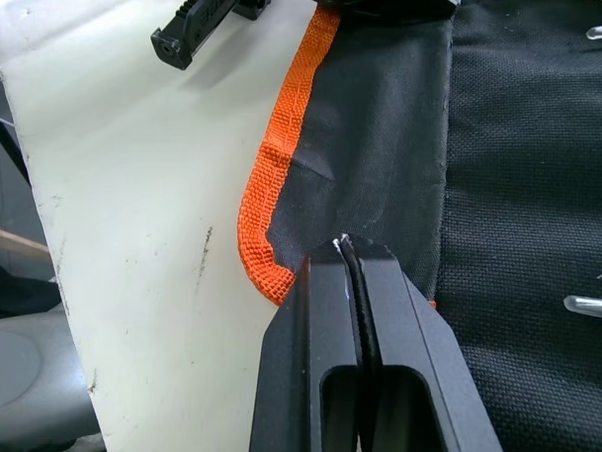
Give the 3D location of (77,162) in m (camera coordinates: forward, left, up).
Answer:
(0.138, 0.080, 0.023)

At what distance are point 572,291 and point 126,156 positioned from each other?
137mm

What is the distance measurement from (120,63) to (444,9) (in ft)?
0.428

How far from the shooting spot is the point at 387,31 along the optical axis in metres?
0.144

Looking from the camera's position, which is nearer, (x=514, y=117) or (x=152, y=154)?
(x=514, y=117)

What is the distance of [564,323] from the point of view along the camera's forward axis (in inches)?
3.30

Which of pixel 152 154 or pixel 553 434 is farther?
pixel 152 154

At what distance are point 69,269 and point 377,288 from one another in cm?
9.5

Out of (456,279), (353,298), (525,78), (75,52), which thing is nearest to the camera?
(353,298)

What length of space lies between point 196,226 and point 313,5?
106 millimetres

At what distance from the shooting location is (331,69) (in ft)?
0.462

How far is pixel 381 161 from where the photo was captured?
0.118m

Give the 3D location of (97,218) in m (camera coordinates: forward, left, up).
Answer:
(0.123, 0.065, 0.003)

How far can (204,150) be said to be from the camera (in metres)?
0.127

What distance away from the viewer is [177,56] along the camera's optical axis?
132mm

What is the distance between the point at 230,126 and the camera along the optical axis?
0.130 metres

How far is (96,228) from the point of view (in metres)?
0.121

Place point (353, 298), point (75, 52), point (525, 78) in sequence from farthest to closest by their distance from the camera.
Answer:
point (75, 52), point (525, 78), point (353, 298)

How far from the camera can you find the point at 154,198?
0.122 meters

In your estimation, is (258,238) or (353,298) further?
(258,238)

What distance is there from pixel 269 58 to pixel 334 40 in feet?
0.087

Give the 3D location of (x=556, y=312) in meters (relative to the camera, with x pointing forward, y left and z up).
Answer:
(0.085, -0.057, -0.019)

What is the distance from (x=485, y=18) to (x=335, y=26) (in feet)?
0.179
